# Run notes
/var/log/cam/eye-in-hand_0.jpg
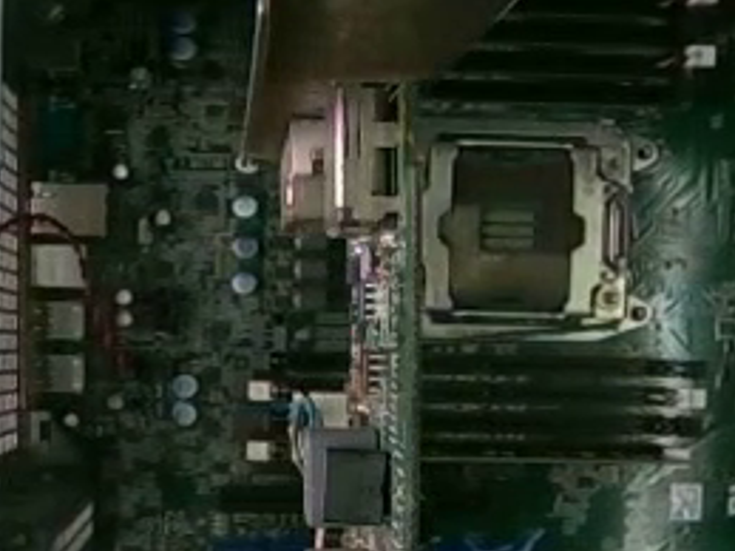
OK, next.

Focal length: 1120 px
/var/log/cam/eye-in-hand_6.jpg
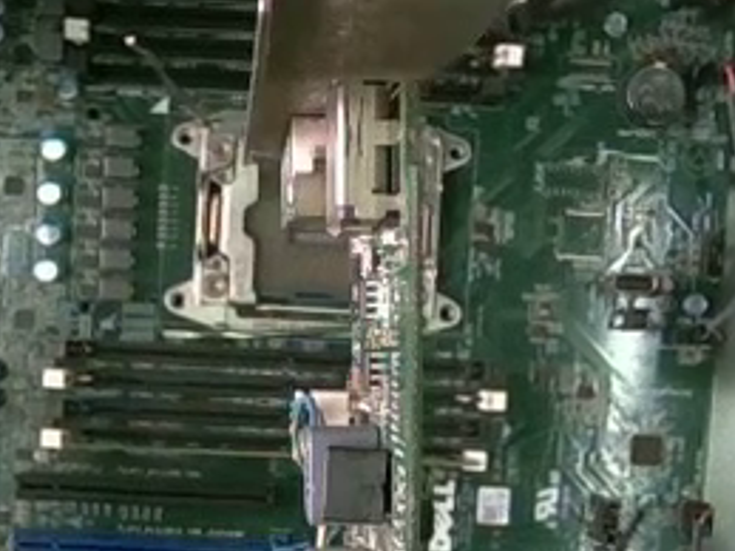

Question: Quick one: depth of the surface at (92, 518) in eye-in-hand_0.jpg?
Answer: 37.1 centimeters

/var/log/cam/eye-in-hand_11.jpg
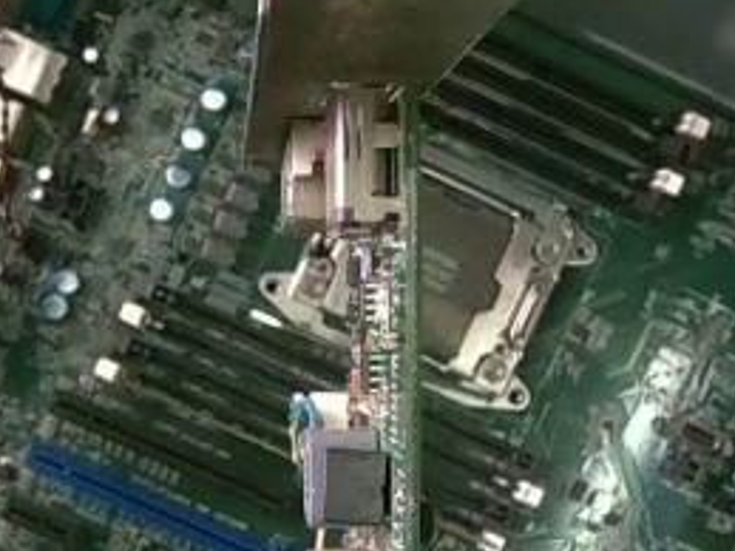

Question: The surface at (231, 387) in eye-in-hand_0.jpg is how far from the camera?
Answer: 38.9 centimeters

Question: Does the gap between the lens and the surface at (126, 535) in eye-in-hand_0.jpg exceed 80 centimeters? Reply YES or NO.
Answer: NO

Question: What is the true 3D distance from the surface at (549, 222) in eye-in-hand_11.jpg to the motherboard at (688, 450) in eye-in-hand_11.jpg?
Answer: 9.4 centimeters

